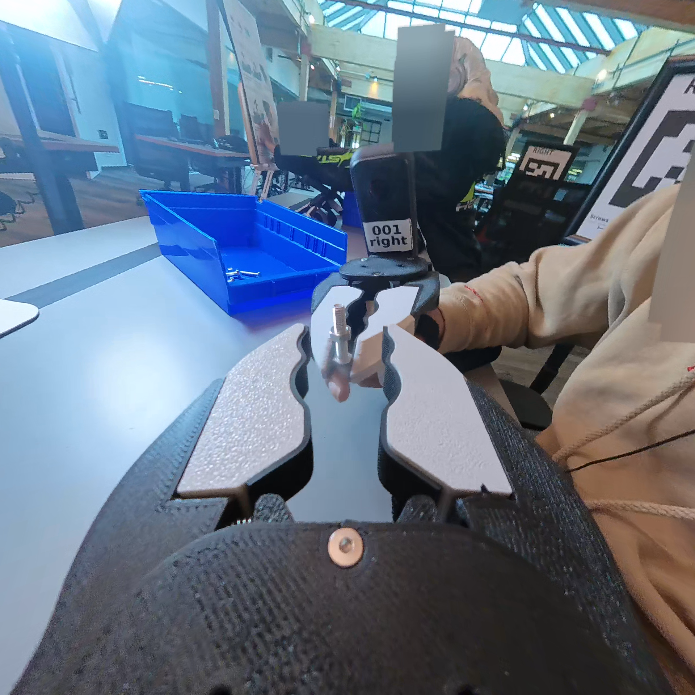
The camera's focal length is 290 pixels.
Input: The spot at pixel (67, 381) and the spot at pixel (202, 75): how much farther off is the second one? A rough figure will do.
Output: 4.61 m
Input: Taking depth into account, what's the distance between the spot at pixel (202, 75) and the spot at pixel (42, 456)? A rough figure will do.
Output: 6.92 m
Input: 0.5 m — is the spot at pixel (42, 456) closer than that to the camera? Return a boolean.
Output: True
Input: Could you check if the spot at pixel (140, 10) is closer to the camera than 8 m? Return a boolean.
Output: True
